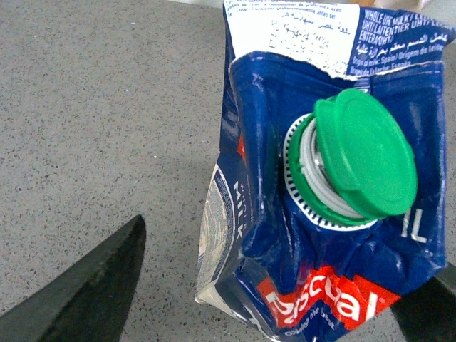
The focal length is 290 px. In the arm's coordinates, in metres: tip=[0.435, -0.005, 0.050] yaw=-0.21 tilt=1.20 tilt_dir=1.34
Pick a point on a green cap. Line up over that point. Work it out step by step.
Green cap: pixel (363, 160)
Going straight down, the gripper lands at: (256, 227)
Offset right in the picture ≈ 0.014 m
Offset up in the picture ≈ -0.010 m, ignoring height (the point only appears above the landing spot because of the viewpoint)
Picture right, in the arm's axes = (cos(yaw), sin(yaw)) = (cos(-0.21), sin(-0.21)) = (0.978, -0.208)
Picture up, in the arm's axes = (-sin(yaw), cos(yaw)) = (0.208, 0.978)
Move = offset right · picture right + offset up · picture up = 0.014 · (0.978, -0.208) + (-0.010) · (0.208, 0.978) = (0.012, -0.013) m
Target = tip + move = (0.435, -0.005) + (0.012, -0.013) = (0.447, -0.018) m
Distance to move = √(0.012² + (-0.013)²) = 0.018 m
Lined up already (within 0.02 m)? 0.018 < 0.02, so yes
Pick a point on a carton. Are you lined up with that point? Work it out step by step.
Carton: pixel (320, 214)
Going straight down, the gripper lands at: (256, 227)
Offset right in the picture ≈ 0.008 m
Offset up in the picture ≈ -0.016 m, ignoring height (the point only appears above the landing spot because of the viewpoint)
Picture right, in the arm's axes = (cos(yaw), sin(yaw)) = (cos(-0.21), sin(-0.21)) = (0.978, -0.208)
Picture up, in the arm's axes = (-sin(yaw), cos(yaw)) = (0.208, 0.978)
Move = offset right · picture right + offset up · picture up = 0.008 · (0.978, -0.208) + (-0.016) · (0.208, 0.978) = (0.004, -0.017) m
Target = tip + move = (0.435, -0.005) + (0.004, -0.017) = (0.439, -0.022) m
Distance to move = √(0.004² + (-0.017)²) = 0.017 m
Lined up (within 0.02 m)? 0.017 < 0.02, so yes
